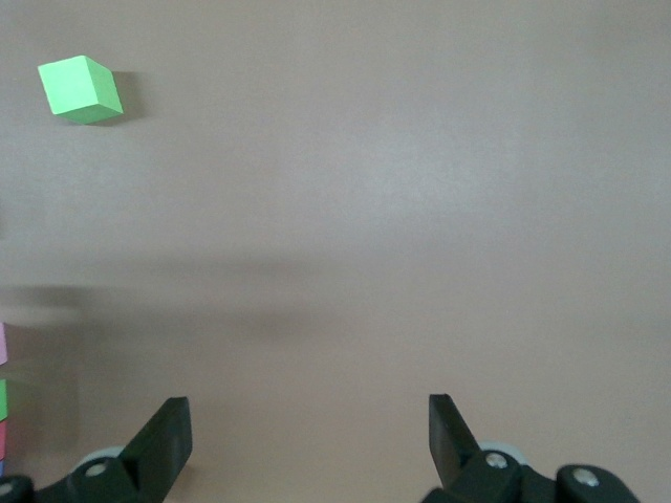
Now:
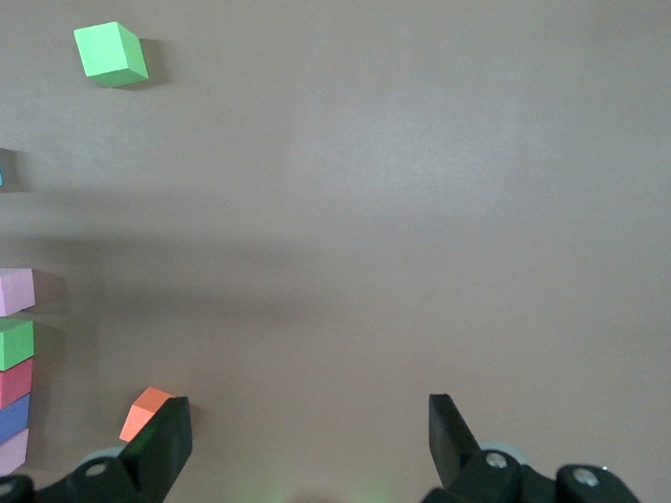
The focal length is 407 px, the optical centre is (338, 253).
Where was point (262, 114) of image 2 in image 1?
[246, 145]
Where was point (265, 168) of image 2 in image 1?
[252, 202]
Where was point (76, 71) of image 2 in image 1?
[43, 110]
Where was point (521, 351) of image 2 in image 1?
[541, 386]
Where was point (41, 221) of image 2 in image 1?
[11, 270]
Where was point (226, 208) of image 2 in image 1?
[212, 246]
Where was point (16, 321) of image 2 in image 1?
out of view
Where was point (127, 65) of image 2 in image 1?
[97, 100]
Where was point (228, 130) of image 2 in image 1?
[210, 163]
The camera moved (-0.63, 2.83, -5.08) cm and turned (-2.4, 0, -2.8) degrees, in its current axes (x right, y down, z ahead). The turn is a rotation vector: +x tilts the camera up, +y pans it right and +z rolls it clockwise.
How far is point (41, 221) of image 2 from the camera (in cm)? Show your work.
In image 1: (11, 270)
Lens distortion: small
Corrected for the turn = (11, 270) rotated by (2.4, 0, 2.8) degrees = (11, 237)
Parallax in x = 11 - 41 = -30 px
Pixels from centre = 11 - 338 = -327 px
Depth = (focal length * move right - pixels from centre * move ahead) / parallax = (407 * (-0.63) - (-327) * (-5.08)) / (-30) = (-256.41 - 1661.16) / (-30) = -1917.57 / (-30) = 63.9 cm
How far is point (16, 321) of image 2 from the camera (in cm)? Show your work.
In image 1: out of view, so can't triangulate
Estimated depth ~ 65.5 cm
